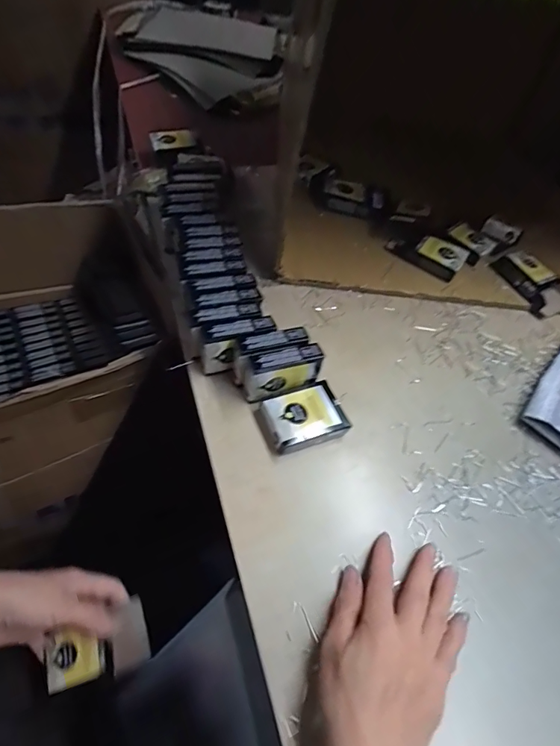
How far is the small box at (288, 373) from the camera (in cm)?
42.5
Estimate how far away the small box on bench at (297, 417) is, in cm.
41.9
